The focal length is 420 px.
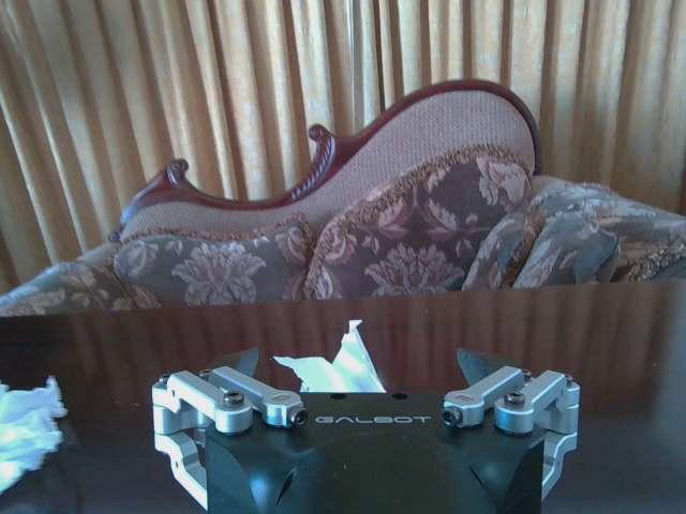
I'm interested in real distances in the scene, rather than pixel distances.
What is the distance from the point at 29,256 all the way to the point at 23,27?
1.178 m

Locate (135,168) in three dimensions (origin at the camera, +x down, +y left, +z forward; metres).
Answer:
(-0.483, 1.073, 2.204)

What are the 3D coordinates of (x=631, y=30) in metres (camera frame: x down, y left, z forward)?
(-1.040, -1.328, 1.884)

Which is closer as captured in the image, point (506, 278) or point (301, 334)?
point (301, 334)

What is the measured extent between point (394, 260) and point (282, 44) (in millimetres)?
1254

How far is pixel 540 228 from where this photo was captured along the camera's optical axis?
41.81 inches

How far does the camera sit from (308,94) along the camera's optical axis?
79.02 inches

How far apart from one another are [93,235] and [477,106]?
2.059 meters

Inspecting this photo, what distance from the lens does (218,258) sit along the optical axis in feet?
4.732

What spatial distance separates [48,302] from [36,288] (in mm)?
91

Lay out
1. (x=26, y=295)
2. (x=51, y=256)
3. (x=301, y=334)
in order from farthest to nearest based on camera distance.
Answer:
(x=51, y=256)
(x=26, y=295)
(x=301, y=334)

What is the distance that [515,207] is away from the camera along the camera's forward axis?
129.1 centimetres

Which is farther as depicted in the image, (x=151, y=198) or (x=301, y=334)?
(x=151, y=198)

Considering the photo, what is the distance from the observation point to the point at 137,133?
2.135 m

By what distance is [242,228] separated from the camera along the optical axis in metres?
1.559

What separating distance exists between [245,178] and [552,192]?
4.775ft

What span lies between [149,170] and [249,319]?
2039mm

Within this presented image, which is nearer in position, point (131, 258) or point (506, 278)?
point (506, 278)

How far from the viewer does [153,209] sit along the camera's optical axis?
1.635 metres

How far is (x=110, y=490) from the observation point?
239 mm

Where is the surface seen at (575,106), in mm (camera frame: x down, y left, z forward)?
(-737, -1135, 1995)

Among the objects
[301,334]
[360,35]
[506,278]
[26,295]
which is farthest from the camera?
[360,35]

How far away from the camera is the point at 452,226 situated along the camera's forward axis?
1324 millimetres
